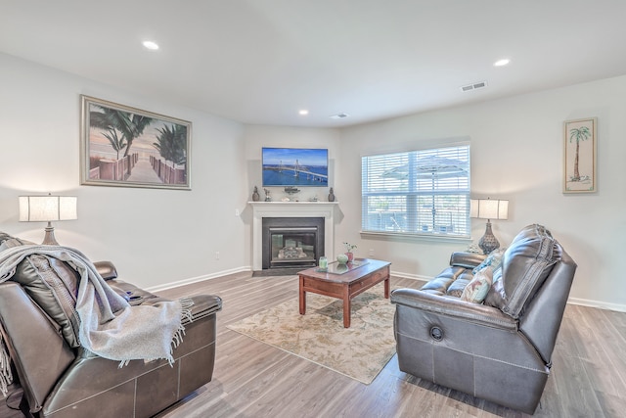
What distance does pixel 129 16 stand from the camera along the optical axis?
223 centimetres

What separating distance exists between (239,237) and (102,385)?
3.85 meters

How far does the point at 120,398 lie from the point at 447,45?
3473mm

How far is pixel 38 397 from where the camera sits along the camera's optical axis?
1240mm

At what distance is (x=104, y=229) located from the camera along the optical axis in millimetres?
3590

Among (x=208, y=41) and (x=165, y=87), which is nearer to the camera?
(x=208, y=41)

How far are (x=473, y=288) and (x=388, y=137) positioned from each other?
3.56 m

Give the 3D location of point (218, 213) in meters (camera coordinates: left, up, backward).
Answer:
(1.59, -0.08, -4.89)

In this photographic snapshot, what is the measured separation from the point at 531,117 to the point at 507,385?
351 cm

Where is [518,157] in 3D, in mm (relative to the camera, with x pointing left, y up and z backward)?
(-2746, 691, -3867)

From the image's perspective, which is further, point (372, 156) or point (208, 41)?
point (372, 156)

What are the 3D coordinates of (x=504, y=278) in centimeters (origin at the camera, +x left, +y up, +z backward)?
(-111, -40, -168)

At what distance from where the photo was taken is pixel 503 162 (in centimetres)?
397

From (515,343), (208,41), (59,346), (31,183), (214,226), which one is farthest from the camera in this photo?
(214,226)

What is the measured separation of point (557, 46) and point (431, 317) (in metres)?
2.74

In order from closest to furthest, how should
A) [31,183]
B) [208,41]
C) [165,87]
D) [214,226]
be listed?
[208,41] < [31,183] < [165,87] < [214,226]

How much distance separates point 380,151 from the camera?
16.6ft

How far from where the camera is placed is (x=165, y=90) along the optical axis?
3.71 meters

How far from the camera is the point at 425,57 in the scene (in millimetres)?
2848

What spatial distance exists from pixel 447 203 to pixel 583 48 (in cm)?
231

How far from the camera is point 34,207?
108 inches

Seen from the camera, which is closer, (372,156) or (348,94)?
(348,94)

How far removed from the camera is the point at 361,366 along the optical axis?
2182 mm
